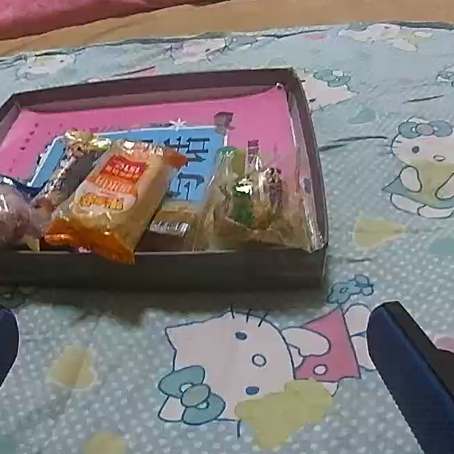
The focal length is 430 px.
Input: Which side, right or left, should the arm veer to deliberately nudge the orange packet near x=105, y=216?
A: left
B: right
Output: A
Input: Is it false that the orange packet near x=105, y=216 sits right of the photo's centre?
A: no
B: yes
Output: B
